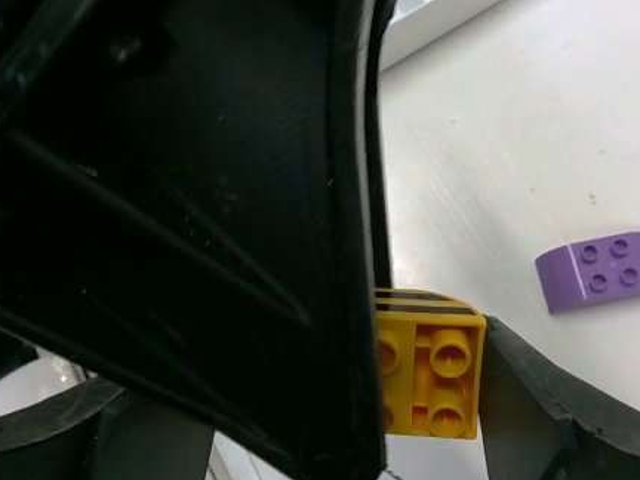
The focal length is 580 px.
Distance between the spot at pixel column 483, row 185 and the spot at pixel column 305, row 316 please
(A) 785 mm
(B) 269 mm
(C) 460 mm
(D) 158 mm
(B) 269 mm
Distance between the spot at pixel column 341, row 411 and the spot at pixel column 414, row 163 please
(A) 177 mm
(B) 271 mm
(B) 271 mm
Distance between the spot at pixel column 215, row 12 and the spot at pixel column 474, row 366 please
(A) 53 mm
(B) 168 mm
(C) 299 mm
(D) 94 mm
(D) 94 mm
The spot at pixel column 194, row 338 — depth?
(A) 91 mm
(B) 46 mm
(A) 91 mm
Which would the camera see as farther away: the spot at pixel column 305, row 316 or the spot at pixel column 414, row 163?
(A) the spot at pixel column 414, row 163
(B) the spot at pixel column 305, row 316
(A) the spot at pixel column 414, row 163
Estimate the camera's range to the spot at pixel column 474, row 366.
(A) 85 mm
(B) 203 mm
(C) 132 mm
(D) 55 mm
(C) 132 mm
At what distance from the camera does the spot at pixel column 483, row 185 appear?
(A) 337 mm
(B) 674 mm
(A) 337 mm
